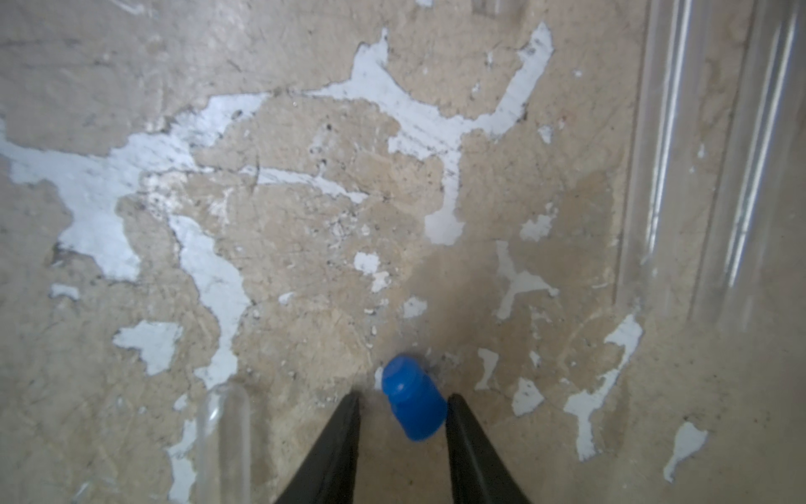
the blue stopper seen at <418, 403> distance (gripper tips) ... 0.013 m.
